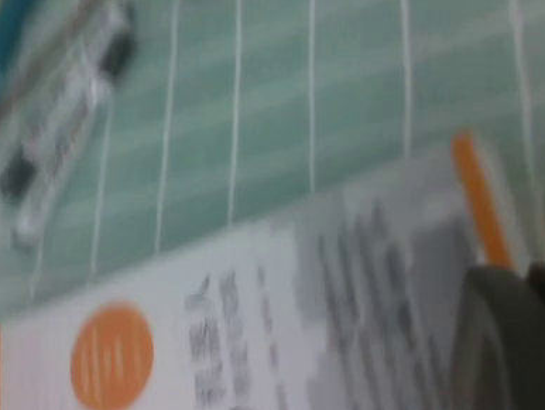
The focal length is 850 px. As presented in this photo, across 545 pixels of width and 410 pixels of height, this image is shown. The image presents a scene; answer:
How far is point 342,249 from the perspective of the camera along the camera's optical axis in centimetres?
31.1

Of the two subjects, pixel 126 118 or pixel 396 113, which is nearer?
pixel 396 113

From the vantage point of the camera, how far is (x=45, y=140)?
521 millimetres

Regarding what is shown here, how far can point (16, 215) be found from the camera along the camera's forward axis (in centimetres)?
52.0

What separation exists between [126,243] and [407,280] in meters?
0.20

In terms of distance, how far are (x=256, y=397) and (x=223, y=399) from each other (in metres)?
0.01

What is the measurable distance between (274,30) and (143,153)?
100mm

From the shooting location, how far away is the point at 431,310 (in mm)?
283

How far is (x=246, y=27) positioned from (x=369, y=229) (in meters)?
0.18

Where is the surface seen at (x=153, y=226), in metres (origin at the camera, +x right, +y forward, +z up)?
(-0.062, 0.444, -0.012)

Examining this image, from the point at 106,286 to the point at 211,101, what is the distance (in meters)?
0.12

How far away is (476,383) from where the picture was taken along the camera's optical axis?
0.11 meters

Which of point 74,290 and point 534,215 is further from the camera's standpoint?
point 74,290

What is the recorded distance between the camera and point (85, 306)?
381 mm

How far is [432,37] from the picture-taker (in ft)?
1.24

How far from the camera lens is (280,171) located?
40.4 cm

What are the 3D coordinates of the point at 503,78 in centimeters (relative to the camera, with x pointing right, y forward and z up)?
(9.1, 35.1, 5.1)

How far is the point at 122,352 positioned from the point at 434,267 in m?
0.14

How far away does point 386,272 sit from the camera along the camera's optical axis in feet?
0.97

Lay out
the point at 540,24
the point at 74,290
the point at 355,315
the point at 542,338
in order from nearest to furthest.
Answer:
the point at 542,338, the point at 355,315, the point at 540,24, the point at 74,290

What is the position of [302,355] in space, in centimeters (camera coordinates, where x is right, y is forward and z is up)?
(1.0, 30.5, -5.3)

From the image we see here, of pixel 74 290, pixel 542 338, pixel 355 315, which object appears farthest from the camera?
pixel 74 290

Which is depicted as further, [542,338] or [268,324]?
[268,324]
